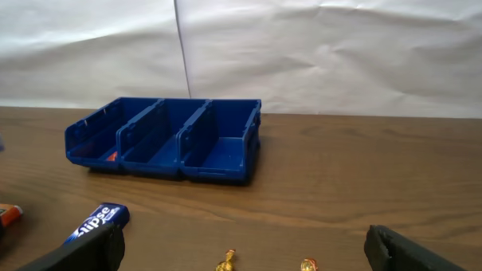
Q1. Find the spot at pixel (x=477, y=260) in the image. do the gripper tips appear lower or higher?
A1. higher

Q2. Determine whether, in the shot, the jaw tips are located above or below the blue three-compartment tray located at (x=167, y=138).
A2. below

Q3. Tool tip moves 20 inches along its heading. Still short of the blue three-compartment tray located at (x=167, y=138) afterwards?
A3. no

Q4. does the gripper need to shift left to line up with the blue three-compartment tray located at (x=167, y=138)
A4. yes

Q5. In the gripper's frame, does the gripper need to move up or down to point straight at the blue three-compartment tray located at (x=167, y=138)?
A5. down

